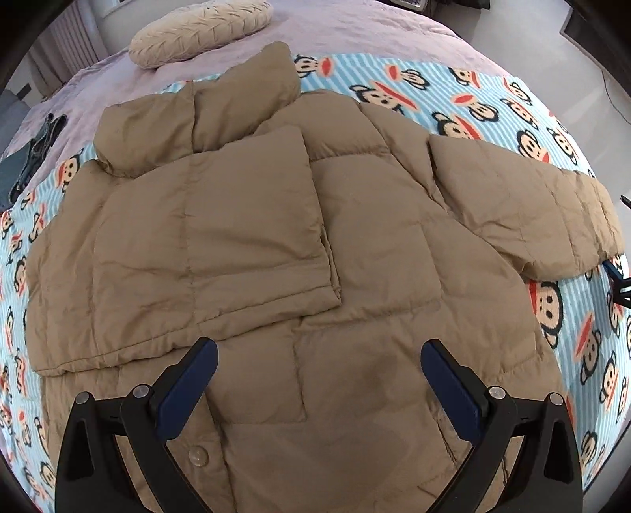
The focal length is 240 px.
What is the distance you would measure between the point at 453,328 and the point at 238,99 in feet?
0.765

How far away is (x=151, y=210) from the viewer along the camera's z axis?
0.135 m

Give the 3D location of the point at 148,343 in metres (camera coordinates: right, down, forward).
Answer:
(-0.106, 0.046, 0.121)

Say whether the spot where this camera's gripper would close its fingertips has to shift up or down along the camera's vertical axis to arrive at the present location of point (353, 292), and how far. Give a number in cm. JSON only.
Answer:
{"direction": "up", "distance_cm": 2.1}

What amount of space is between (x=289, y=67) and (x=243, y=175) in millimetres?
128

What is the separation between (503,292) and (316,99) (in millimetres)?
214

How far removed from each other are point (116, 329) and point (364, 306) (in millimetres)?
165

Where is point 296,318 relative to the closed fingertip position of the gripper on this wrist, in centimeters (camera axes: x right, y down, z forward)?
(-1.2, -0.7, 0.9)

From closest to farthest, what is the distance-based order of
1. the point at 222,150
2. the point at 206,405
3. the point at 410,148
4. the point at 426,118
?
the point at 206,405 < the point at 222,150 < the point at 410,148 < the point at 426,118

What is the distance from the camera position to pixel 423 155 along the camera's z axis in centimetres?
18.2

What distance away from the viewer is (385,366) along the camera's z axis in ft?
0.399

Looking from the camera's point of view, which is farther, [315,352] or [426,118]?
[426,118]

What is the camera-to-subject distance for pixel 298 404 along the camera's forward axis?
12.0 centimetres

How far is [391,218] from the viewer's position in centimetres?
16.0

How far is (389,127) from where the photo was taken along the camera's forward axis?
18.7 centimetres

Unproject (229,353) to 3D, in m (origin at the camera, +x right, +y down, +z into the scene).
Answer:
(-0.052, 0.049, 0.129)

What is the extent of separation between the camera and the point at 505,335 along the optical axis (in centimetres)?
12.4

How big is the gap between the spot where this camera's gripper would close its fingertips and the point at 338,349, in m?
0.015

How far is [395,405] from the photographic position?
11.3 centimetres

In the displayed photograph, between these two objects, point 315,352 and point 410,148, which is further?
point 410,148

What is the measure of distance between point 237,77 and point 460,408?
0.859ft

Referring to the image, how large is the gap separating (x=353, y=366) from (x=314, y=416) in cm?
3.6

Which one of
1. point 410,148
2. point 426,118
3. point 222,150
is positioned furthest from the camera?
point 426,118

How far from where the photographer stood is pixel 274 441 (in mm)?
110

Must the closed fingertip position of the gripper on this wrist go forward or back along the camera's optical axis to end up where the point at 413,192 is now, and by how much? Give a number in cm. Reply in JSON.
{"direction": "forward", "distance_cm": 3.8}

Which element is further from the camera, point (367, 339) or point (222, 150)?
point (222, 150)

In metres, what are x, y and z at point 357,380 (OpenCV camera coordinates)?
(0.021, 0.060, 0.121)
